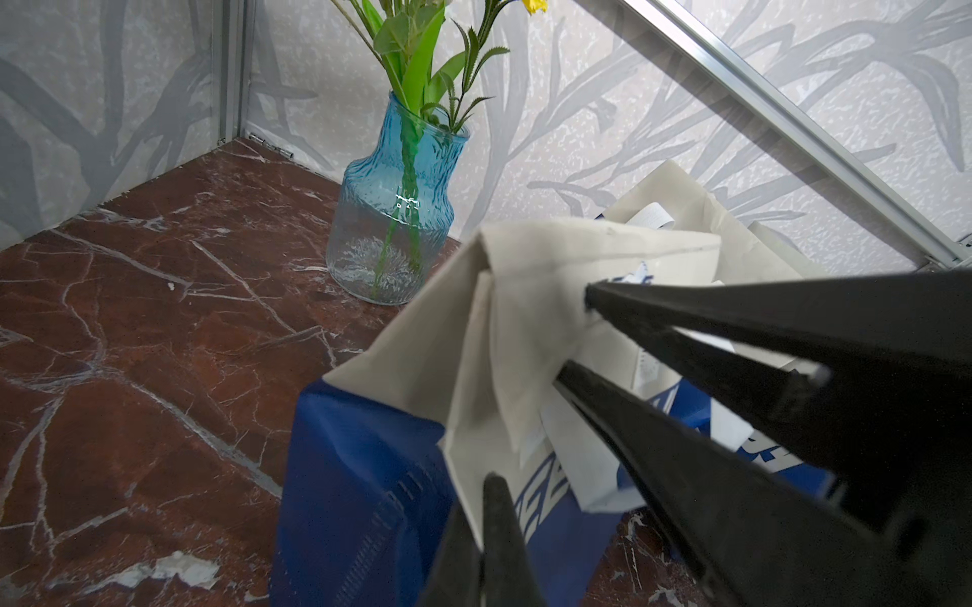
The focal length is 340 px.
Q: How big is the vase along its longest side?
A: 7.5 inches
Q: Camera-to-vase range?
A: 13.3 inches
